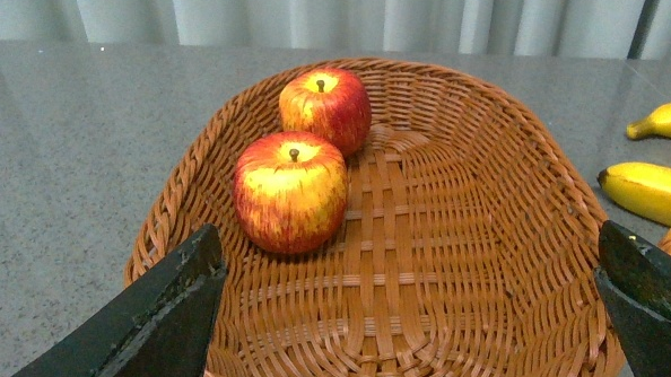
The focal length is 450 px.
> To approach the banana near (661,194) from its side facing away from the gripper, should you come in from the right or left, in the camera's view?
Right.
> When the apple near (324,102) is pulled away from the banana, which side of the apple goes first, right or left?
Left.
